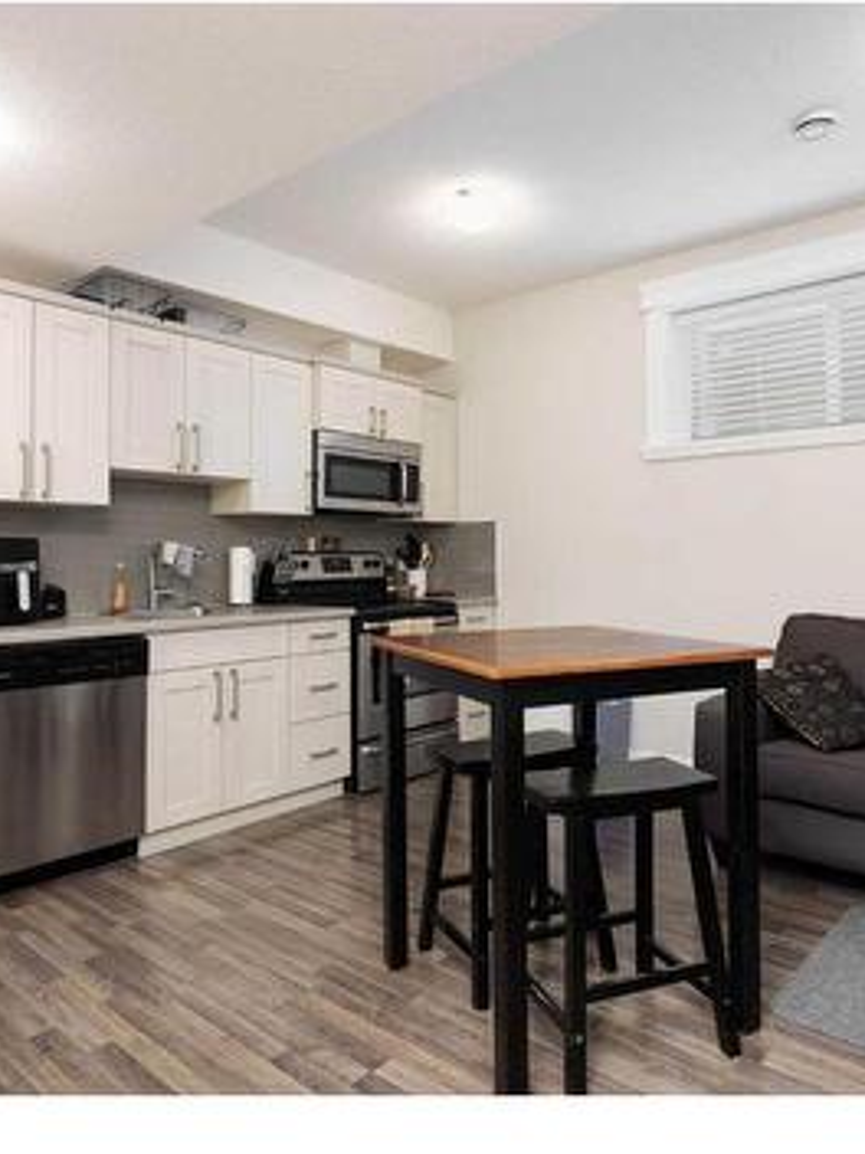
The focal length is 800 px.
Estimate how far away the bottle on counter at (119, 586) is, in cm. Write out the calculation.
Edge pixels: (119, 563), (119, 615)
Physical span ≈ 22.9 cm
Apparent span = 615 - 563 = 52 px
Distance = focal length · physical span / apparent span = 800 · 22.9 / 52 = 352.3 cm
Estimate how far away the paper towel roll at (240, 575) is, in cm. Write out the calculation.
Edge pixels: (242, 545), (241, 605)
Physical span ≈ 29.5 cm
Apparent span = √((242 - 241)² + (605 - 545)²) = 60 px
Distance = focal length · physical span / apparent span = 800 · 29.5 / 60 = 393.3 cm
